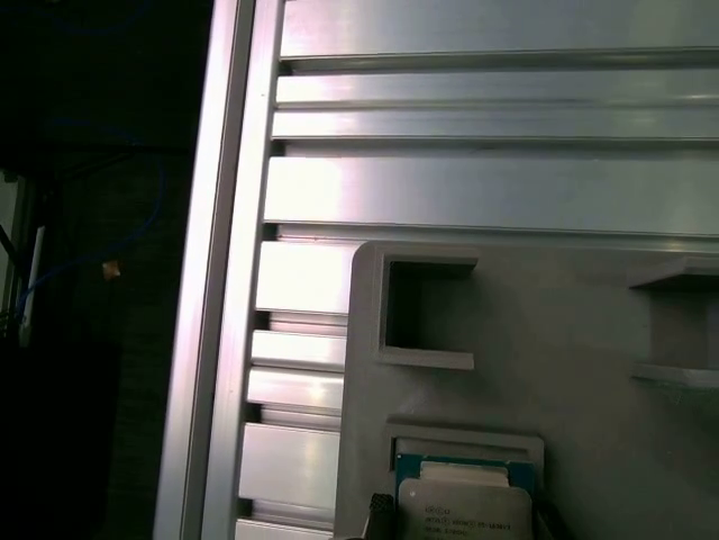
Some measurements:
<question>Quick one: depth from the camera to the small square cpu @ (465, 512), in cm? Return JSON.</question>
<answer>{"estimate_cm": 12.5}</answer>
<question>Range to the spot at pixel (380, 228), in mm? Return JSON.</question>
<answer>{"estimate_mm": 194}</answer>
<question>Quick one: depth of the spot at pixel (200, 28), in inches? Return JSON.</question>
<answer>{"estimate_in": 43.5}</answer>
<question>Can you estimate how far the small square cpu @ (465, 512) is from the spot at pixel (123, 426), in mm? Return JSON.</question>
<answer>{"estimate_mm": 1130}</answer>
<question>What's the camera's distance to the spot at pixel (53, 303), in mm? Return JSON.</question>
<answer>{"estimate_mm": 1072}</answer>
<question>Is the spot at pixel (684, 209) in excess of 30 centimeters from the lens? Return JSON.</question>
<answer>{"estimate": false}</answer>
